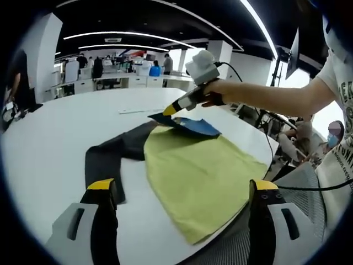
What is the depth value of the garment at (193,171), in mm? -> About 288 mm
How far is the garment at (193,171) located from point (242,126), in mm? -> About 521 mm
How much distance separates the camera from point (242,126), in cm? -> About 65.5 cm
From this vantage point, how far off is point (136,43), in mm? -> About 5059 mm
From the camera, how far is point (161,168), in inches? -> About 10.8 in
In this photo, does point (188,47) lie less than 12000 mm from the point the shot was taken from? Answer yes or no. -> Yes
